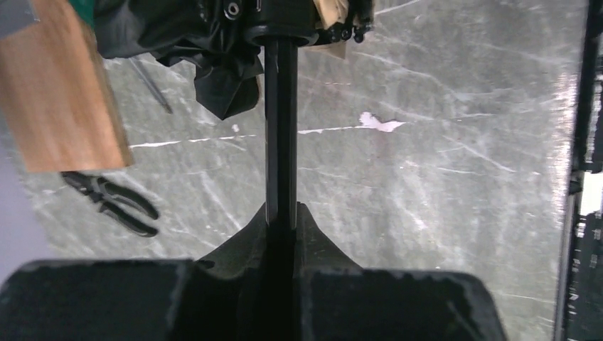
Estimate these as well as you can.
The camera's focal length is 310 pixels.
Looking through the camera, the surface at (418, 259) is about 10.3 in away.
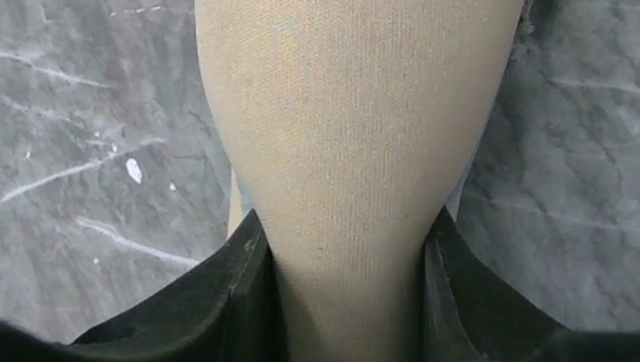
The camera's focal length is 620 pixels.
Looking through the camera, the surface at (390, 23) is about 4.0 in away.
